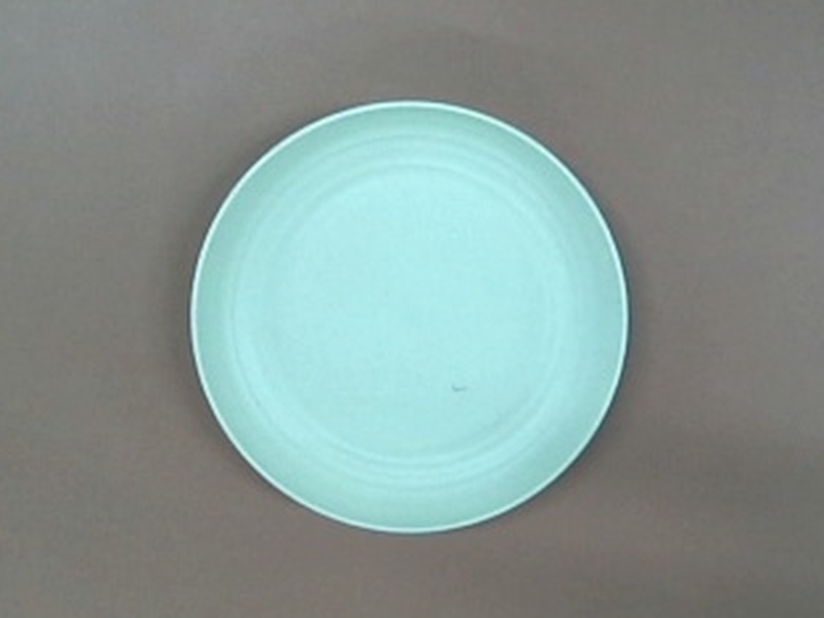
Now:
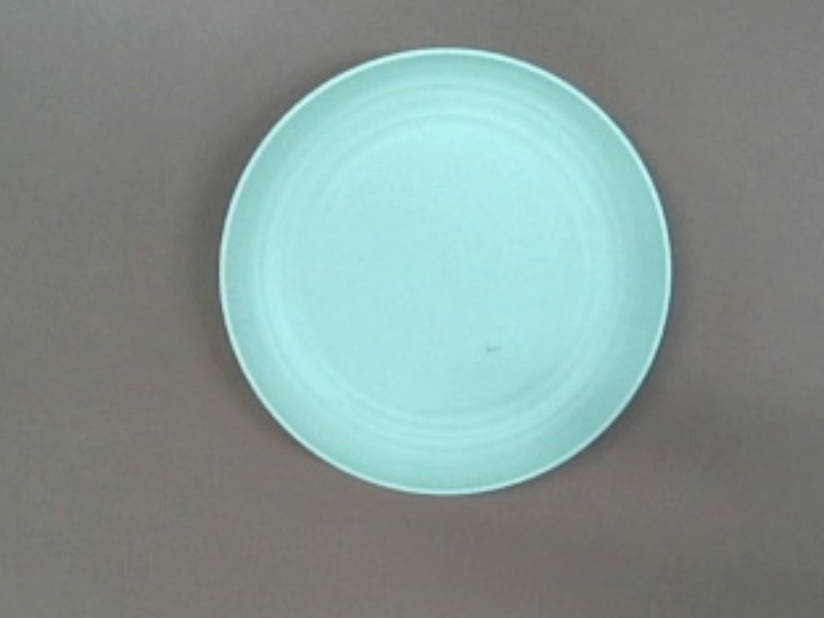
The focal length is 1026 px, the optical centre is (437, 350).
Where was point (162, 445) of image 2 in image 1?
[142, 492]
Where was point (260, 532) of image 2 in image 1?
[240, 574]
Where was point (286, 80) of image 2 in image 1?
[251, 137]
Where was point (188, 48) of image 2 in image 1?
[156, 110]
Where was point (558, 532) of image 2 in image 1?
[531, 565]
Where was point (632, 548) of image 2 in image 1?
[604, 578]
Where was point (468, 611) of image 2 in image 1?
out of view
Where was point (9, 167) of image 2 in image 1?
out of view
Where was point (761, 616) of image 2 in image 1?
out of view
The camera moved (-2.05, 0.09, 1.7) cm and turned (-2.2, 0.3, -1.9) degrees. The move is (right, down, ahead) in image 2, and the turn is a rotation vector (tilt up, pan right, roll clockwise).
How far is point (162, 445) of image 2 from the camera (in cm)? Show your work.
Same point in image 1: (142, 492)
Lens distortion: small
Corrected for the turn = (142, 492) rotated by (2.2, -0.3, 1.9) degrees = (134, 442)
Parallax in x = 134 - 162 = -28 px
Pixels from centre = 134 - 437 = -303 px
Depth = (focal length × move right - pixels from centre × move ahead) / parallax = (1026 × (-2.05) - (-303) × 1.7) / (-28) = (-2103.3 - (-515.1)) / (-28) = -1588.2 / (-28) = 56.7 cm
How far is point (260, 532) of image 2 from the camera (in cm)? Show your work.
Same point in image 1: (240, 574)
Lens distortion: small
Corrected for the turn = (240, 574) rotated by (2.2, -0.3, 1.9) degrees = (229, 527)
Parallax in x = 229 - 260 = -31 px
Pixels from centre = 229 - 437 = -208 px
Depth = (focal length × move right - pixels from centre × move ahead) / parallax = (1026 × (-2.05) - (-208) × 1.7) / (-31) = (-2103.3 - (-353.6)) / (-31) = -1749.7 / (-31) = 56.4 cm
